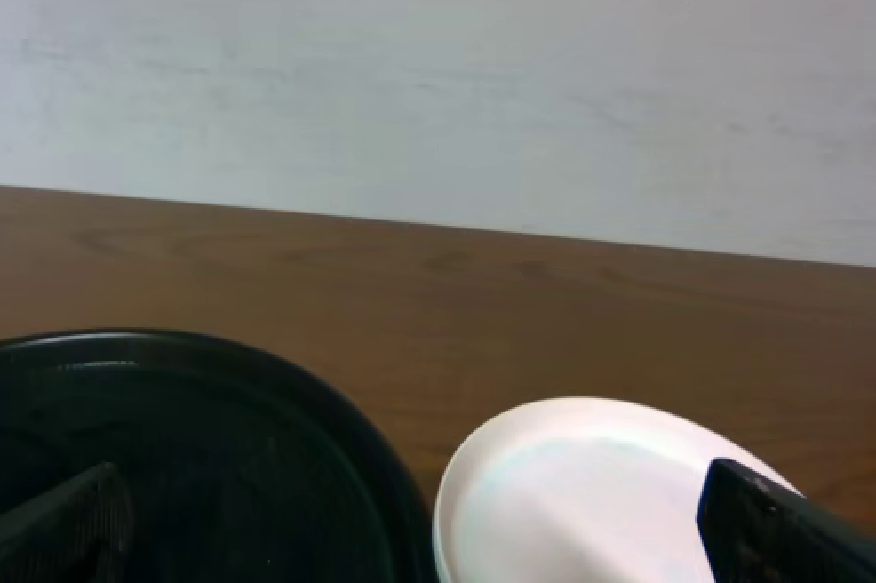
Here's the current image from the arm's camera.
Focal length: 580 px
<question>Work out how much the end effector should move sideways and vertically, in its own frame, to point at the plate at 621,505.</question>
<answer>Move the gripper 0.114 metres to the right and 0.154 metres down.</answer>
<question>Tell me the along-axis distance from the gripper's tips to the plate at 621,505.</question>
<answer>That'd be 0.160 metres.</answer>
